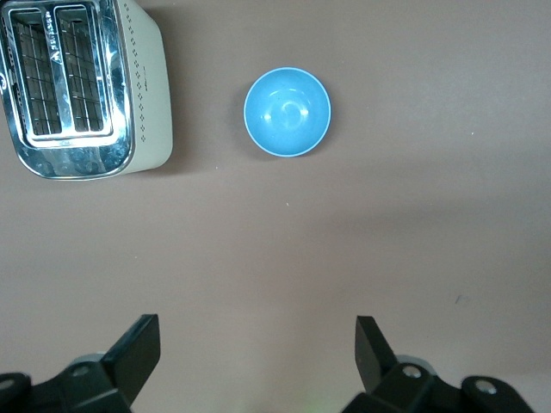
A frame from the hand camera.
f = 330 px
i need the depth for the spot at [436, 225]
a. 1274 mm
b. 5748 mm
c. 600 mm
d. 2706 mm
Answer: c
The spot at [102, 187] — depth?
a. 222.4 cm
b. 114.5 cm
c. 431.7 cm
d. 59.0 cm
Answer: d
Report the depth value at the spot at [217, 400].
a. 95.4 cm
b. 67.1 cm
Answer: b
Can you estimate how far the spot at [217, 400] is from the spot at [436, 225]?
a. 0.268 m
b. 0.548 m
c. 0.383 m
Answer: b
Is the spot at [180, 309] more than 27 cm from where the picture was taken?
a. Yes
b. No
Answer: a
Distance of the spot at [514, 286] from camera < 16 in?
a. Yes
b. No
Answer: b
